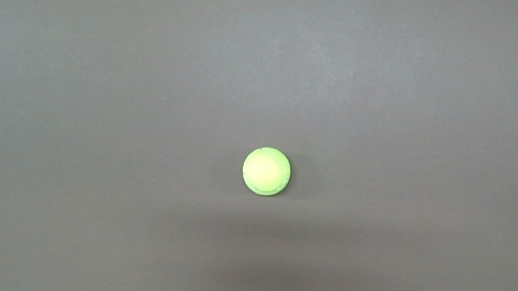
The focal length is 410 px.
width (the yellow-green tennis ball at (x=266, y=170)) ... 65 millimetres
